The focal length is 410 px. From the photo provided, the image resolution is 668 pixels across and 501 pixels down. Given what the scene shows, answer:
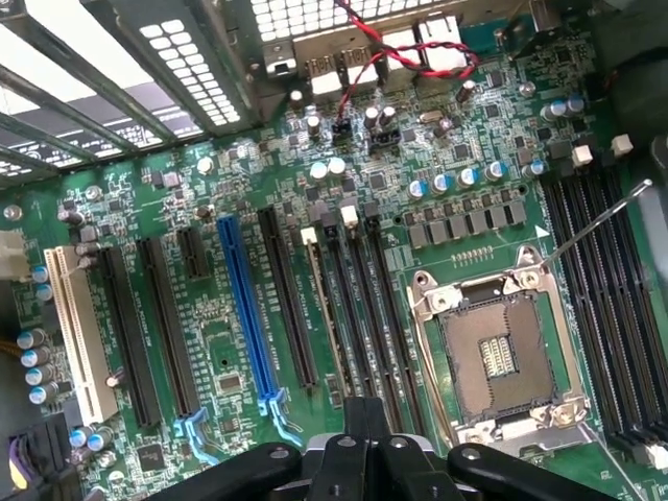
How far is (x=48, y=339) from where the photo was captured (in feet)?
0.675

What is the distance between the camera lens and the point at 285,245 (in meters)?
0.209

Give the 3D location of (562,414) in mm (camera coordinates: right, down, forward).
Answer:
(115, 80, 205)

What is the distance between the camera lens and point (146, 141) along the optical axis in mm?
199

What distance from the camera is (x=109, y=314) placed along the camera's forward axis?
207 mm

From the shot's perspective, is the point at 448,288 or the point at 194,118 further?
the point at 448,288

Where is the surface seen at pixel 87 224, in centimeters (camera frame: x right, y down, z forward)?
(-12.6, -1.6, 20.9)

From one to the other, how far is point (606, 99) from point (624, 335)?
0.404 ft

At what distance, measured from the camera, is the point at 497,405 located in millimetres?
207

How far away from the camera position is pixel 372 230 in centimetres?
20.2

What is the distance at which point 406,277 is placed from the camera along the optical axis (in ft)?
0.690

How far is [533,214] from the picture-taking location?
0.694 ft

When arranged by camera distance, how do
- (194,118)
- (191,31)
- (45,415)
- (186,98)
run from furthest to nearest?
1. (45,415)
2. (194,118)
3. (186,98)
4. (191,31)

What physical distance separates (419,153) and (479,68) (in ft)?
0.183

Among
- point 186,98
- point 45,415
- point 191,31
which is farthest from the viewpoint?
point 45,415

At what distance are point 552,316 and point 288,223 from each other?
144 mm

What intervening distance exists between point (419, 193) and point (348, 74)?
0.219 ft

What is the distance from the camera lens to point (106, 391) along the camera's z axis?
0.652ft

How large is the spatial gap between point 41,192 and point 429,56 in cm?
20.3

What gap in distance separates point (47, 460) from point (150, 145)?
0.156m

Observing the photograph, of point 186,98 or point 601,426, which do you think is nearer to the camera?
point 186,98

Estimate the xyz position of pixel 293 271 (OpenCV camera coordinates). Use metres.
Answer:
(-0.020, 0.008, 0.210)
